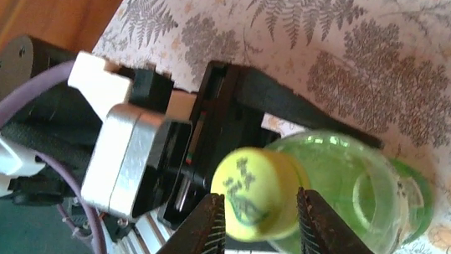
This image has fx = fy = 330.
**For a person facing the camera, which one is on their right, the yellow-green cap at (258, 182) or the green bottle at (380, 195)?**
The yellow-green cap

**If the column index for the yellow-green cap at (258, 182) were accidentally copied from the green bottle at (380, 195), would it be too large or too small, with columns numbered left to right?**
Too large

